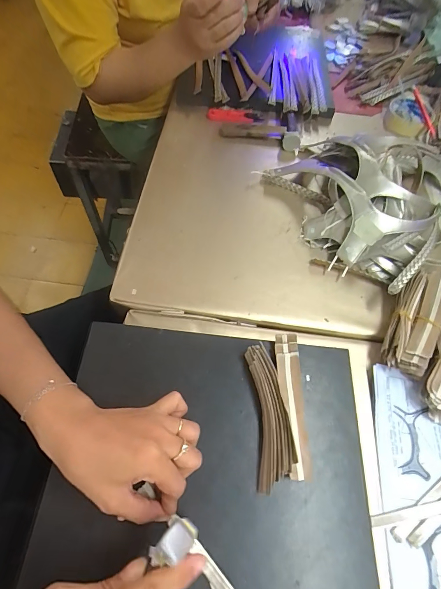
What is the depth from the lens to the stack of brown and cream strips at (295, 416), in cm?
33.1
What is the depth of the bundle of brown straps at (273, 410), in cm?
31.7
